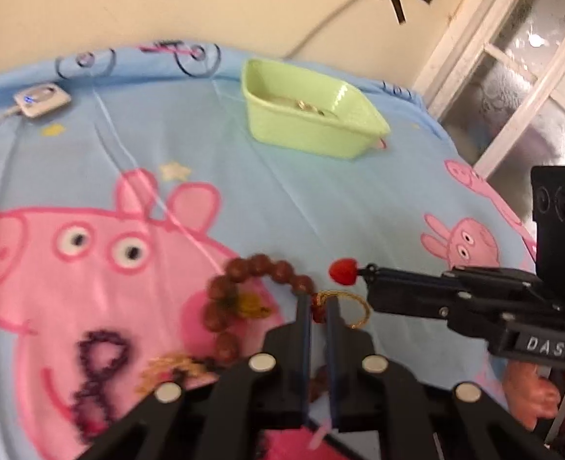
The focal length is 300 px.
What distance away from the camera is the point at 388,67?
0.57 meters

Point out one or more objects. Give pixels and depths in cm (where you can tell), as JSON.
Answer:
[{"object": "dark purple bead strand", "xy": [99, 372]}, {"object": "thin gold bangle", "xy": [350, 311]}, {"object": "white charger puck", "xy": [40, 102]}, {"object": "brown bead bracelet", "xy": [232, 297]}, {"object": "green basket", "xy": [312, 118], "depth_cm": 28.6}]

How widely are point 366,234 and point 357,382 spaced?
0.21 m

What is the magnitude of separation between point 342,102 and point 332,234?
25.6 cm

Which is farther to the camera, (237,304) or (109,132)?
(109,132)

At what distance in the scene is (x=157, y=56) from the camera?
0.33 m

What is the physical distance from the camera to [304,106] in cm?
41.3

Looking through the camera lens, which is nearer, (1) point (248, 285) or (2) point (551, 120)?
(1) point (248, 285)

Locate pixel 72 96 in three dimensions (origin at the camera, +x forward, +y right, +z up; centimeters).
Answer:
(27.7, -26.2, 16.2)

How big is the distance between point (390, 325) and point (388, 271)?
80 millimetres

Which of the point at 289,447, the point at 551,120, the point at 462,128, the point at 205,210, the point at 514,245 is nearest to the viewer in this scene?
the point at 289,447

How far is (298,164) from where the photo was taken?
31.2cm

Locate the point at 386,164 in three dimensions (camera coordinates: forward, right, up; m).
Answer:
(0.379, 0.137, 0.088)

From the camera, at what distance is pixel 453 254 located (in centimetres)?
29.5

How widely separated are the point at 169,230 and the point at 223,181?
0.07 m

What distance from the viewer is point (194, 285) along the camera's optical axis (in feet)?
0.61

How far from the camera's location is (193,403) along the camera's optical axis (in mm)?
68

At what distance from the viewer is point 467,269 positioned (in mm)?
174
